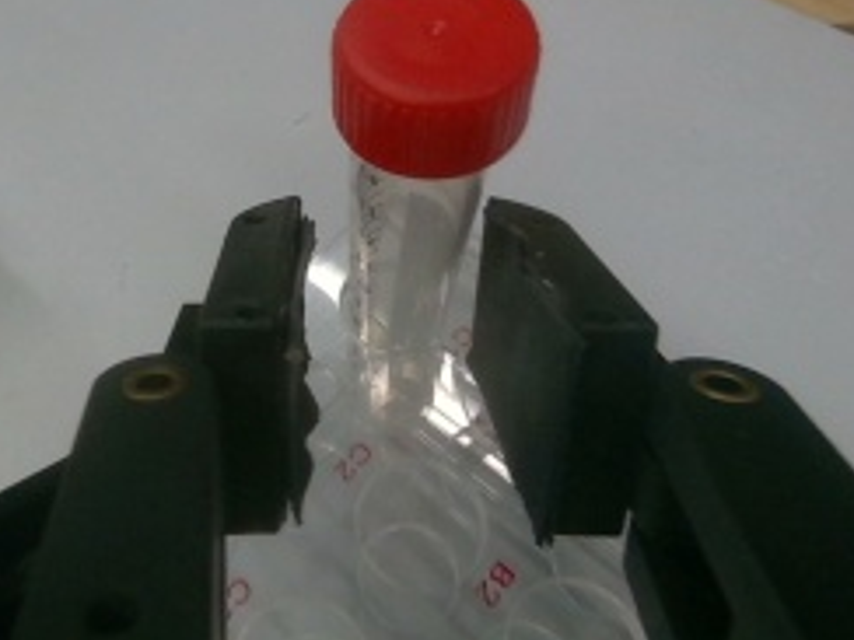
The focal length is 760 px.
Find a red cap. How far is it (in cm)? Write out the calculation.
Pixel: (435, 33)
Endpoints: (334, 73), (533, 73)
Apparent size = 533 − 334 = 199 px
Physical size ≈ 1.9 cm
Depth = focal length × physical size / apparent size = 760 × 1.9 / 199 = 7.3 cm
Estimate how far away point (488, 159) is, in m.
0.069
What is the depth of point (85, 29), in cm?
27.1
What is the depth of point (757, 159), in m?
0.220
